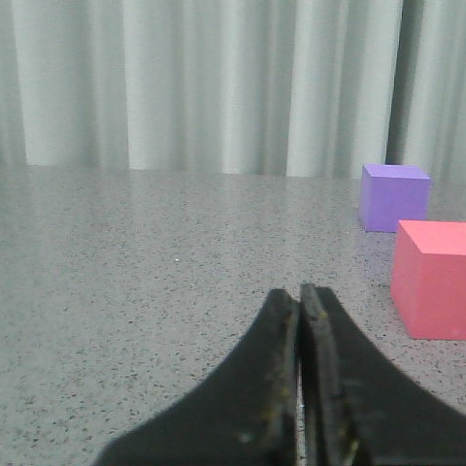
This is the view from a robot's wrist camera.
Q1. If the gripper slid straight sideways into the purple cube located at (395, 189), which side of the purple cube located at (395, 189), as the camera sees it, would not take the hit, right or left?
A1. Right.

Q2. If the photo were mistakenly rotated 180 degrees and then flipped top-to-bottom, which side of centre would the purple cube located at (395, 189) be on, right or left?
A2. Left.

